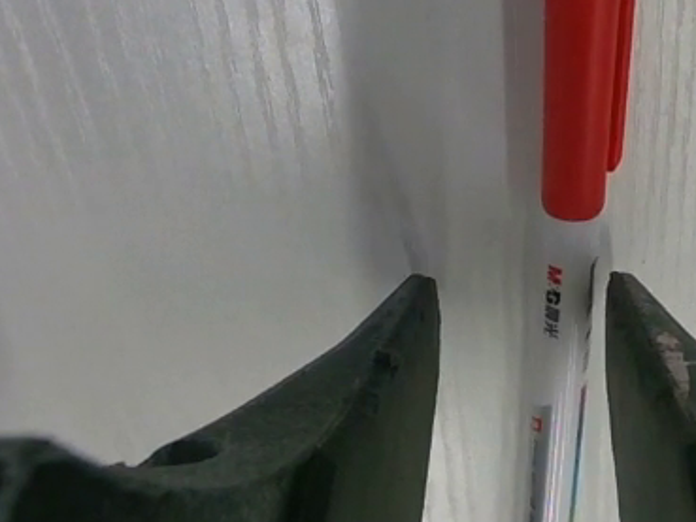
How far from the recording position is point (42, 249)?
0.16 metres

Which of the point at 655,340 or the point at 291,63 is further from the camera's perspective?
the point at 291,63

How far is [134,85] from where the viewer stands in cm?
14.1

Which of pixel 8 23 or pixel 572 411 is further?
pixel 572 411

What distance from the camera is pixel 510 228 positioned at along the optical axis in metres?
0.15

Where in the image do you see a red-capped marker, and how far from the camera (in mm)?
(570, 281), 150 mm

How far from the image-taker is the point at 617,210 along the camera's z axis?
0.463 ft

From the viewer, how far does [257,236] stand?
153mm

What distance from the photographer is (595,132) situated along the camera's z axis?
5.05 inches

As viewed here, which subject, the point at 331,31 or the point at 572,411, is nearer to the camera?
the point at 331,31

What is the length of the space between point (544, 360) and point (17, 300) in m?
0.10

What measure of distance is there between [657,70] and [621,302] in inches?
1.56

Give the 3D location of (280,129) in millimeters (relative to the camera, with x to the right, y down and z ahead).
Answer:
(-11, -22, 142)

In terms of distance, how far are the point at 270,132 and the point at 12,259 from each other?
5.4 centimetres

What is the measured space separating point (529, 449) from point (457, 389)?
2.3cm

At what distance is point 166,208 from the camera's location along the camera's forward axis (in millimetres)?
153

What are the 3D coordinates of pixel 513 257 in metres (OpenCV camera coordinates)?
(0.031, -0.001, 0.149)

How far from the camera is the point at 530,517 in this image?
0.18 metres
